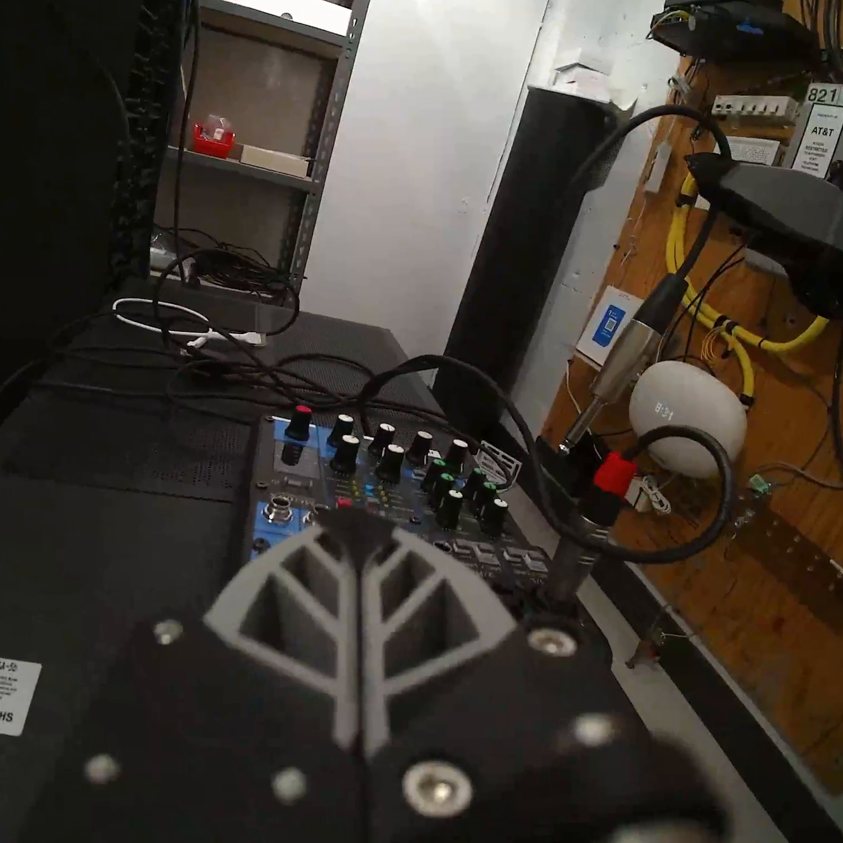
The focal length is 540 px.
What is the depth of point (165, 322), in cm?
48.1
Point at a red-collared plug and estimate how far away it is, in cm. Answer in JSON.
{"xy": [603, 500], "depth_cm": 19.2}
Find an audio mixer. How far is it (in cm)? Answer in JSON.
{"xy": [421, 481], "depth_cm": 30.4}
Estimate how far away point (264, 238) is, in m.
1.77
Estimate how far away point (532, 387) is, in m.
1.84
